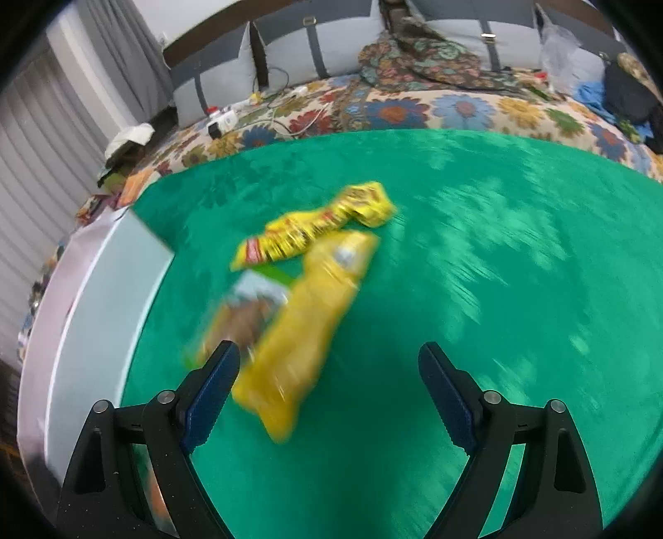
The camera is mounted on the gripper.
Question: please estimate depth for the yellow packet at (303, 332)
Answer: 7.0 inches

